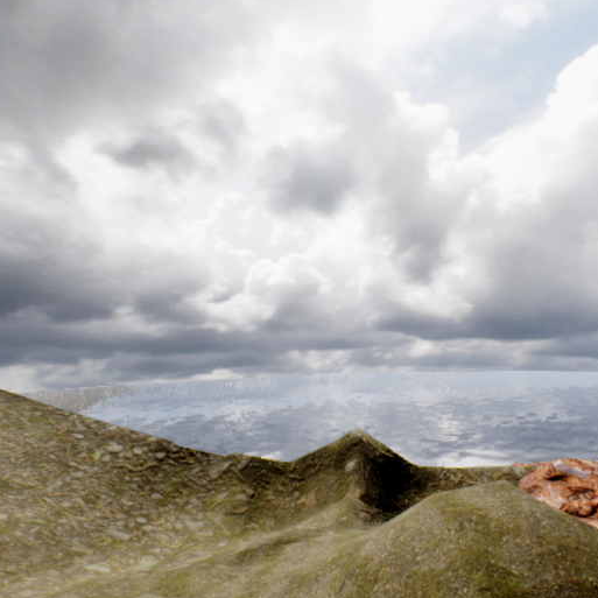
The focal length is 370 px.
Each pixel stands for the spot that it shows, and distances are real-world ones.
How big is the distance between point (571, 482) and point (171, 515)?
26.5 metres

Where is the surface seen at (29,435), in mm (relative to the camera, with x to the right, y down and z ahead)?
(-19055, 9974, 28128)

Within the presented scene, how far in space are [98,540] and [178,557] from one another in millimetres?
4286

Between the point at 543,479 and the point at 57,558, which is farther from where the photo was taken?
the point at 543,479

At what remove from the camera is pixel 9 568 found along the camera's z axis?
572 inches

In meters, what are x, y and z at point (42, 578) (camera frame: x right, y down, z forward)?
(-9.32, 10.40, 14.32)

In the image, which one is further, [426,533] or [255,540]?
[255,540]

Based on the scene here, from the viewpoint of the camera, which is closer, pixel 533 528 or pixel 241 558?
pixel 533 528

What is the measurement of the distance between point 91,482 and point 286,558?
53.6ft

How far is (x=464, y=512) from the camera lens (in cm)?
942

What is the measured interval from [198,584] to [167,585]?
103cm

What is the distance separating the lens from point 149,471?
28.1 m

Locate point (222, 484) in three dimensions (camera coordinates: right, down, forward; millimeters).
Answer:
(-5523, 13949, 27933)

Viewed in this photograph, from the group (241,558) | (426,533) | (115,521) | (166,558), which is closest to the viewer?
(426,533)

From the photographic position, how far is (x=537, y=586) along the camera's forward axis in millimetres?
6901

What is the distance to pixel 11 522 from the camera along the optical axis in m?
17.8

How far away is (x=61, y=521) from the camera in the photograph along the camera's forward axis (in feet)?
64.7

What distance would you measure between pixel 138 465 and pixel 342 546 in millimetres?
20472

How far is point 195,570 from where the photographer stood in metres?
14.4

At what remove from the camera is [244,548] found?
1774 centimetres

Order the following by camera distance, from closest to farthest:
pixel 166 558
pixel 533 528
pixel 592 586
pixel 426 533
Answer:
pixel 592 586, pixel 533 528, pixel 426 533, pixel 166 558

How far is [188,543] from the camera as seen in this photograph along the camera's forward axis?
70.6 ft

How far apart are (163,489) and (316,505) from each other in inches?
428
